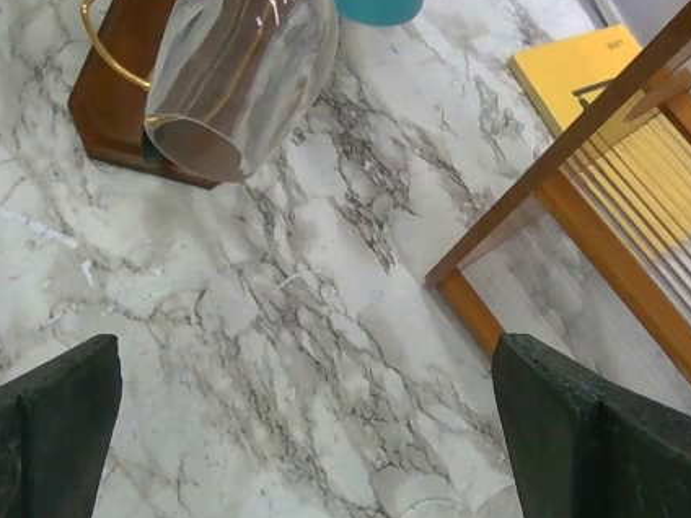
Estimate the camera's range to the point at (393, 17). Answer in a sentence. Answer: The range from the camera to the point at (393, 17) is 0.420 metres.
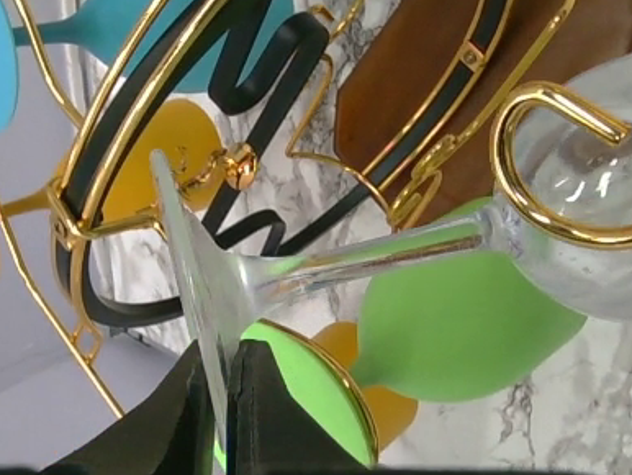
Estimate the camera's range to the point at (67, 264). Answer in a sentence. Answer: The range from the camera to the point at (67, 264) is 0.233 metres.
